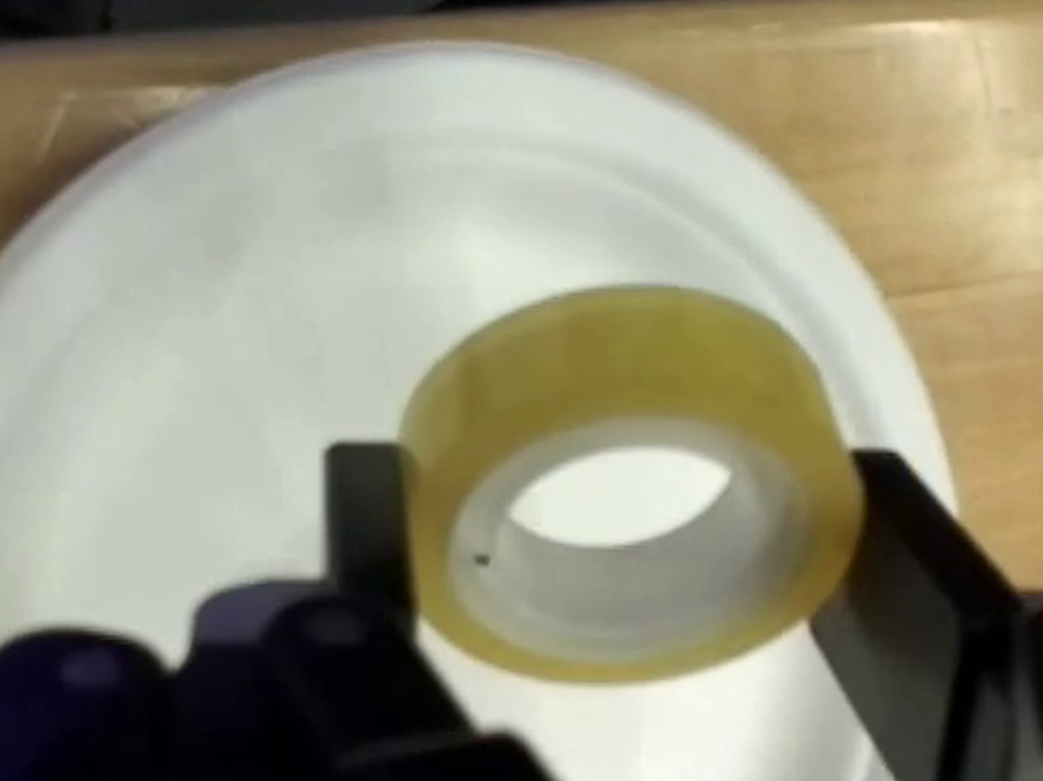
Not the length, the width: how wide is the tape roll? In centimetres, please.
4.4
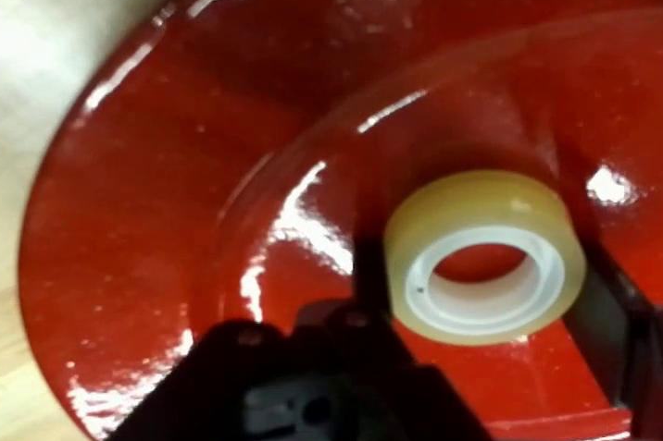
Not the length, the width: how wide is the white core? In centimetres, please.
3.6
